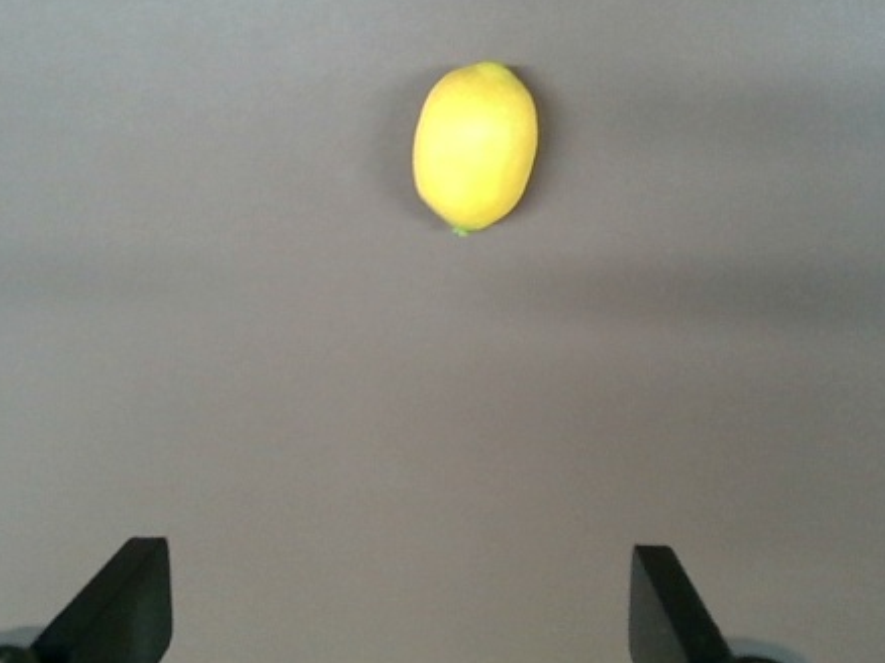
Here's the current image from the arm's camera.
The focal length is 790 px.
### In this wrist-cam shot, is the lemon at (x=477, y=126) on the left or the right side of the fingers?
right

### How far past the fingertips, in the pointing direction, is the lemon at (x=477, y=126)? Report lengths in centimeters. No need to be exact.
22

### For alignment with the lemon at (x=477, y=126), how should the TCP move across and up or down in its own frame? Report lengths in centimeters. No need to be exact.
right: 2 and up: 12

